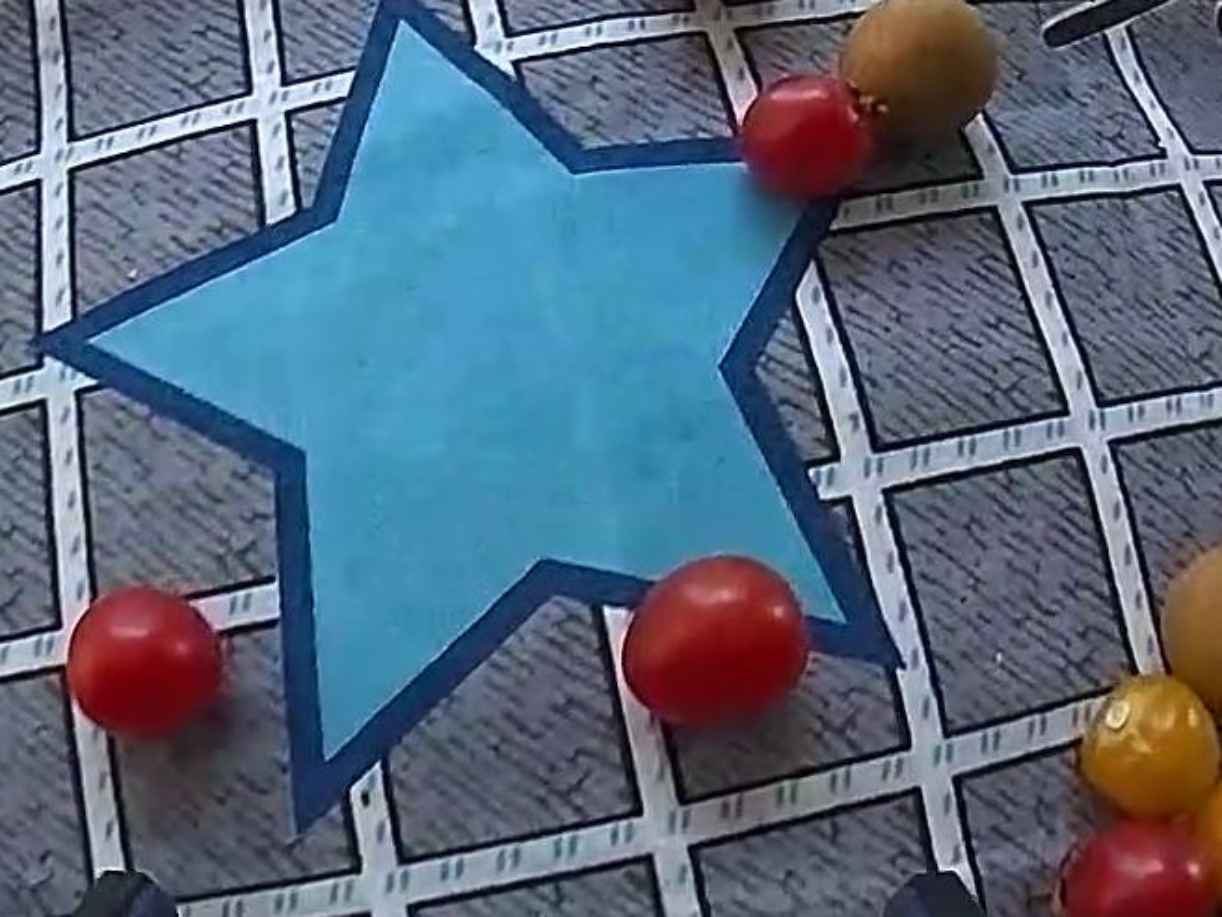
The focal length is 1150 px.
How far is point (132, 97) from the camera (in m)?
0.18
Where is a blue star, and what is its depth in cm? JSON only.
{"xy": [491, 367], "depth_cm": 16.9}
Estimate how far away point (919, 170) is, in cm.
17.5
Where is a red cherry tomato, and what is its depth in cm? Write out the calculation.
Pixel: (718, 635)
Opposite edges: (621, 671), (800, 611)
Apparent size = sqrt((800 - 621)**2 + (671 - 611)**2) = 189 px
Actual size ~ 2.4 cm
Distance = focal length * actual size / apparent size = 1150 * 2.4 / 189 = 14.6 cm
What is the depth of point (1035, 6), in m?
0.18
